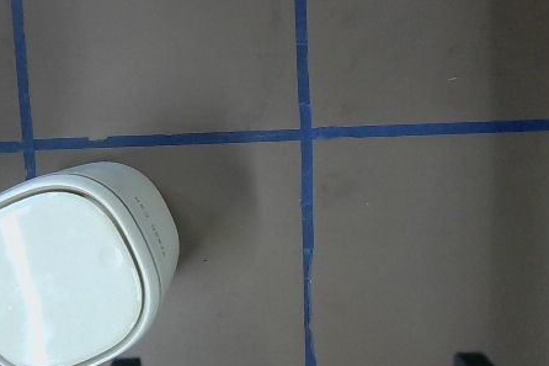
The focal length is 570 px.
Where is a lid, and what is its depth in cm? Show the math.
Pixel: (48, 286)
Edges: (14, 202), (81, 363)
Size in pixels = √((81 - 14)² + (363 - 202)²) = 174 px
Real size ≈ 11.5 cm
Distance from the camera = focal length · real size / size in pixels = 570 · 11.5 / 174 = 37.7 cm
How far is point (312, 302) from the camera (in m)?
0.505
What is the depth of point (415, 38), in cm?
47.3
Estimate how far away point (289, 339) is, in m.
0.510
